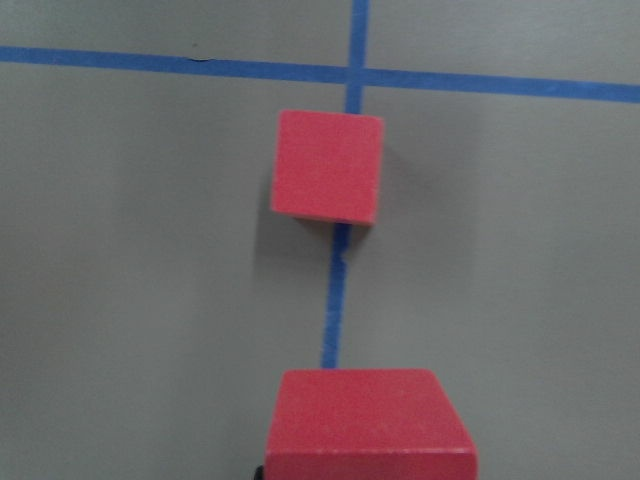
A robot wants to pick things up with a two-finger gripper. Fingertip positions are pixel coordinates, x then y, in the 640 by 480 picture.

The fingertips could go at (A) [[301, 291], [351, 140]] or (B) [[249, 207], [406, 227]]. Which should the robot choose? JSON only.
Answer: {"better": "B", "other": "finger_hits_object"}

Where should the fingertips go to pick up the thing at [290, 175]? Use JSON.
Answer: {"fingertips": [[265, 168], [400, 181]]}

